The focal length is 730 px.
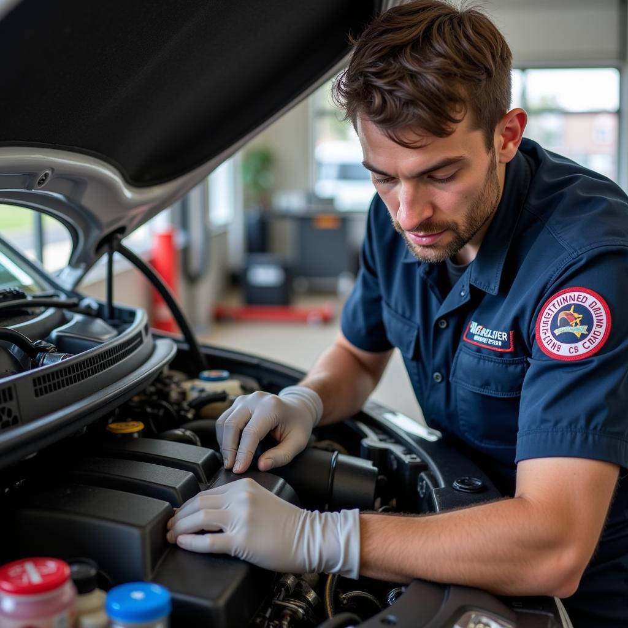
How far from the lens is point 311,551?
36.2 inches

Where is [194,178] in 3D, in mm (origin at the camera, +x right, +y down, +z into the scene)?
(-263, -296, 1600)

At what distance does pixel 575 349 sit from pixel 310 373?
0.69 m

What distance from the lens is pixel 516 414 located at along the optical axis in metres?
1.26

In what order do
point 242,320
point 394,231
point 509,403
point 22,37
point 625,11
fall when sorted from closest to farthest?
1. point 22,37
2. point 509,403
3. point 394,231
4. point 242,320
5. point 625,11

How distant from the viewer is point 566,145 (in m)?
8.75

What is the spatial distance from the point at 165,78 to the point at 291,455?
644mm

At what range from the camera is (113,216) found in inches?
58.6

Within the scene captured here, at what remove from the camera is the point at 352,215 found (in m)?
7.54

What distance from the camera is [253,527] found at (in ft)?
2.96

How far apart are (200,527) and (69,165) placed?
2.17 feet

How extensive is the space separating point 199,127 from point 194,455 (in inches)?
27.3

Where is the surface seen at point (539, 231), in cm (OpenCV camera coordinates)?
(37, -14, 121)

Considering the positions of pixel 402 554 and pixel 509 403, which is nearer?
pixel 402 554

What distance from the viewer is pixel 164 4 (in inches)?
37.5

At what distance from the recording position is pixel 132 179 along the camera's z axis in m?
1.46

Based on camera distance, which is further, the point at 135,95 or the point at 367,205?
the point at 367,205

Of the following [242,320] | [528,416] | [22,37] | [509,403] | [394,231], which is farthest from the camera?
[242,320]

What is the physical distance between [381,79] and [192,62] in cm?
32

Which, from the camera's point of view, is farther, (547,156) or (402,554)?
(547,156)

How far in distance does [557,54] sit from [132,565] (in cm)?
848

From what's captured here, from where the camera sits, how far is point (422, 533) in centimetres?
92

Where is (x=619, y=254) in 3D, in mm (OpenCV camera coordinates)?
(449, -88, 1074)
